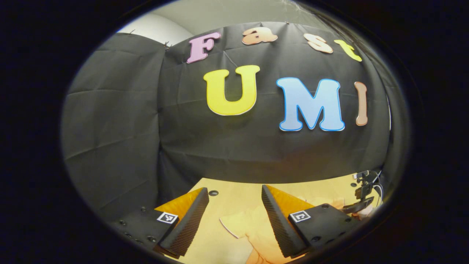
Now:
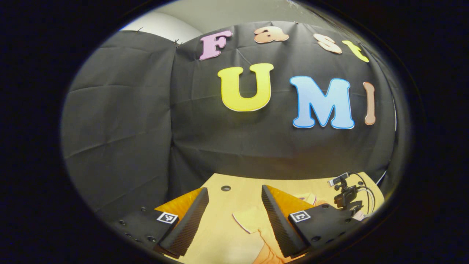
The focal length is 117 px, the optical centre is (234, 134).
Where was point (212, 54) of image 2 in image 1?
[199, 57]
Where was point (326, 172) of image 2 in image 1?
[316, 175]
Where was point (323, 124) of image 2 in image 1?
[311, 126]
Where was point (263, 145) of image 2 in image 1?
[249, 148]
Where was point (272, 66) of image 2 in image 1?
[258, 68]
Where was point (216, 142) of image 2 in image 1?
[202, 147]
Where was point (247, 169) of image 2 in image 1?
[234, 174]
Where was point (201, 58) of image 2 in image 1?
[188, 61]
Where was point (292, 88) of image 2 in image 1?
[279, 90]
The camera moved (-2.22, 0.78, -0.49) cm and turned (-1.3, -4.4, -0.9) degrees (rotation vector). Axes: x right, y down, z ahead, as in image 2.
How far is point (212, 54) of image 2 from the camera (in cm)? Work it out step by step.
In image 1: (199, 57)
Lens distortion: too large to triangulate
Estimated depth ≈ 45.8 cm
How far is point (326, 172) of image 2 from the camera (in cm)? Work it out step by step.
In image 1: (316, 175)
Lens distortion: too large to triangulate
Estimated depth ≈ 40.4 cm
